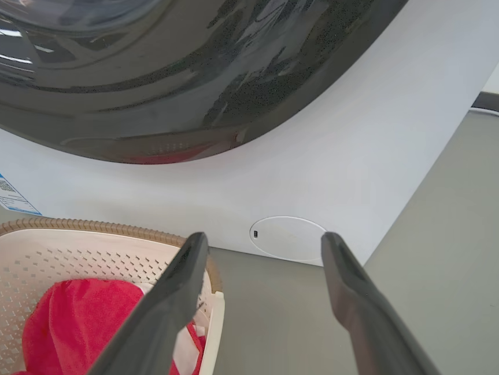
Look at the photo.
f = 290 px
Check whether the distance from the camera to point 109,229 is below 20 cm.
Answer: No.
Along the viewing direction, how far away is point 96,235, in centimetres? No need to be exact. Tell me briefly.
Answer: 36 cm or so.
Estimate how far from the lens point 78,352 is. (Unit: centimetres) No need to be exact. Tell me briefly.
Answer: That's 35 cm.
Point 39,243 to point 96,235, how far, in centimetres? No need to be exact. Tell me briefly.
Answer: It comes to 7 cm.
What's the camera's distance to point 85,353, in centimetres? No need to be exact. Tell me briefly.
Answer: Approximately 34 cm.
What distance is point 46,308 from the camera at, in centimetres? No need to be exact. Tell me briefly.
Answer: 39 cm or so.
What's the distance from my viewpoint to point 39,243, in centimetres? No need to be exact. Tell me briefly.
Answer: The camera is 37 cm from point 39,243.
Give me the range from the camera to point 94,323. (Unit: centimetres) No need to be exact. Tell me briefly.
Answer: It's roughly 37 cm from the lens.
